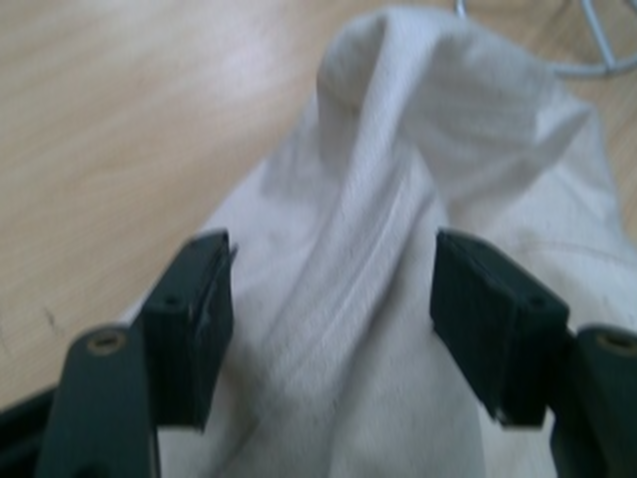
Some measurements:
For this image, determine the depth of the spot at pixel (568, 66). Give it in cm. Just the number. 29.1
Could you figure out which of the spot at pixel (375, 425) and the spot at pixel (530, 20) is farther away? spot at pixel (530, 20)
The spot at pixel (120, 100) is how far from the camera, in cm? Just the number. 26.4
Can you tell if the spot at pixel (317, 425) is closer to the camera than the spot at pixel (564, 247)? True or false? True
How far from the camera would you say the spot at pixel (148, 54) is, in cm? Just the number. 28.9
